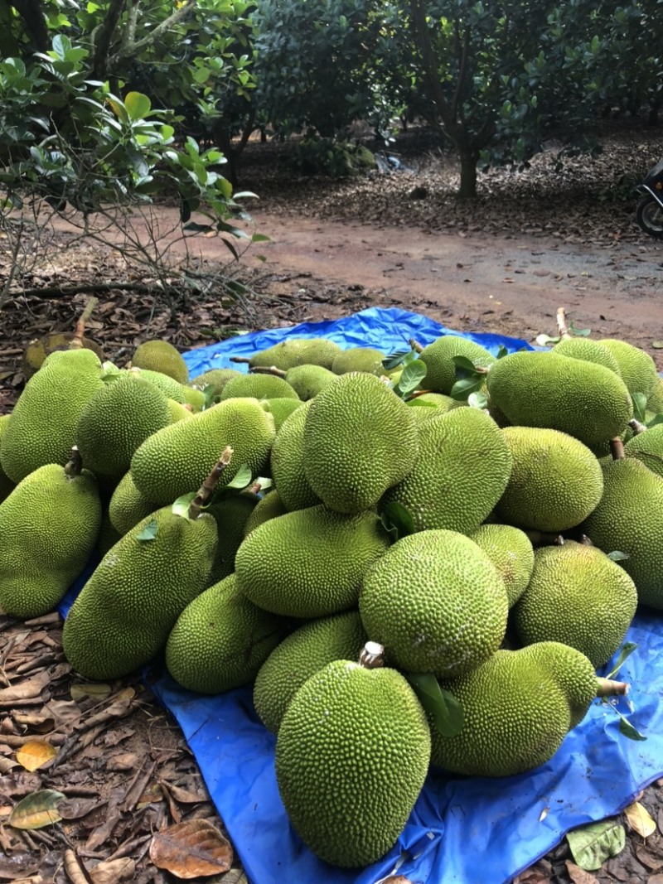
Operator: Identify the one closer to the camera: the jackfruit stem located at 210,485 or the jackfruit located at 352,761.
Robot: the jackfruit
Operator: Checking: how far is the green leaf located at 437,702 from my camera right now?
Robot: 1.46 metres
Operator: I'd like the distance from the camera to pixel 14,460.
Robot: 2.30 metres
Operator: What depth would a depth sensor at the camera report for pixel 191,714?
Robot: 1.83 metres
